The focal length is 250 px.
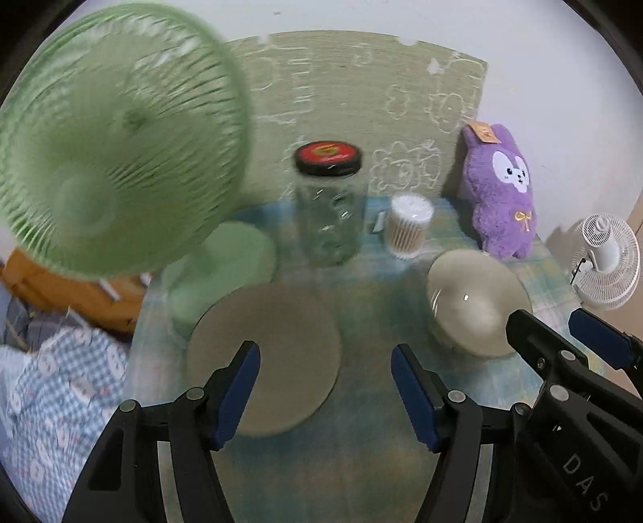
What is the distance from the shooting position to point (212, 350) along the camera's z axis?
0.190 m

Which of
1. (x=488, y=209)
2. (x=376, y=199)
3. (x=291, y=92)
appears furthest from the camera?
(x=376, y=199)

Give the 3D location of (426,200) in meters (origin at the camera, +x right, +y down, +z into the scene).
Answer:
(0.129, -0.101, 0.282)

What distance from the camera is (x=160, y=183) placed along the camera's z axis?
0.352ft

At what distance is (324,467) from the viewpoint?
173 millimetres

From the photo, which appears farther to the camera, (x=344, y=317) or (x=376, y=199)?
(x=376, y=199)

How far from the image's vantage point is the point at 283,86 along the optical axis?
241 millimetres

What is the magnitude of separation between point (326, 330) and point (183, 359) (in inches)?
6.90

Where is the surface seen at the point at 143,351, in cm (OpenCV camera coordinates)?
(-22.8, 8.8, 24.2)

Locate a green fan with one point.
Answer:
[116, 161]

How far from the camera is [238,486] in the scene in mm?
158

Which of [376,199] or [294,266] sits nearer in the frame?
[294,266]

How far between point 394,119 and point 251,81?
203 millimetres

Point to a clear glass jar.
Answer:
(329, 217)

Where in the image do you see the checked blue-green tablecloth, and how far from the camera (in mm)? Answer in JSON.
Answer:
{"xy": [369, 305], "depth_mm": 277}

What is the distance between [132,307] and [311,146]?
2.001 feet

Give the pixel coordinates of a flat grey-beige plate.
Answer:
[265,358]

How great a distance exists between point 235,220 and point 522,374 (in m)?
0.458

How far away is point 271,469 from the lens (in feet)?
0.563

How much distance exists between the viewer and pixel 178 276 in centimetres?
28.6

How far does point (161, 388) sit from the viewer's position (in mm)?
214
